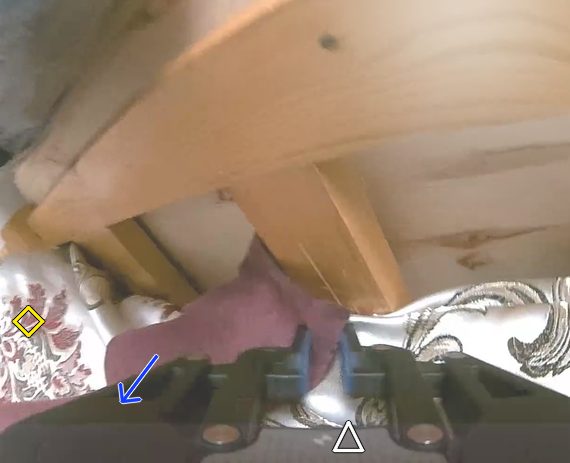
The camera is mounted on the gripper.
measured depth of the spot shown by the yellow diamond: 247 mm
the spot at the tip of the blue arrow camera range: 63 mm
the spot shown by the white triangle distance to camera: 54 mm
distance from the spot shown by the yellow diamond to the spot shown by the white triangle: 317 mm
